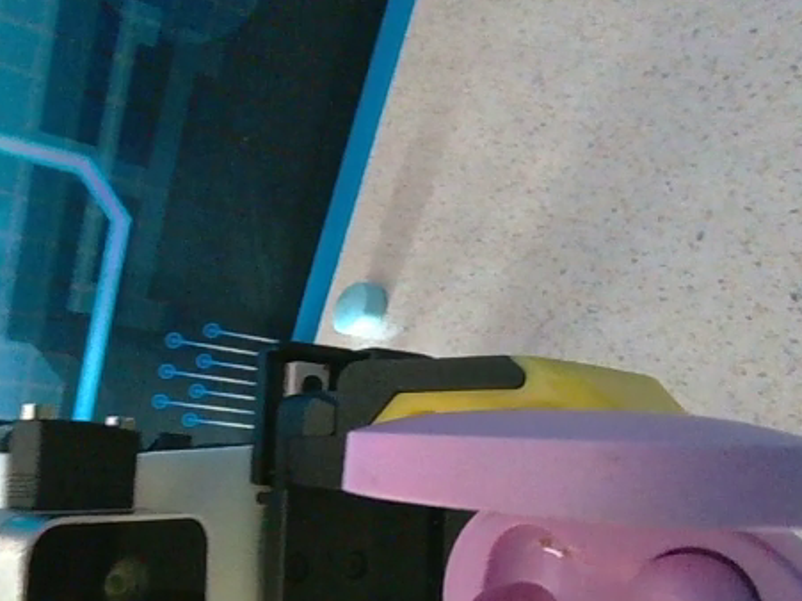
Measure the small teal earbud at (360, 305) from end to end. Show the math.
True size ≈ 4.9 cm
Endpoints: (360, 283), (360, 336)
Size in the image = 336 − 283 = 53 px
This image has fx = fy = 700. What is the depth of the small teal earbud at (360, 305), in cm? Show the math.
Distance from the camera = focal length × true size ÷ size in the image = 700 × 4.9 ÷ 53 = 64.7 cm
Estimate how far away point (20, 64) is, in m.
0.609
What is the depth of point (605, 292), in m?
0.420
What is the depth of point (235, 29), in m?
0.670
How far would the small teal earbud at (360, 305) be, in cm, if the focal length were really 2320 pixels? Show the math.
Distance from the camera = focal length × true size ÷ size in the image = 2320 × 4.9 ÷ 53 = 214.5 cm
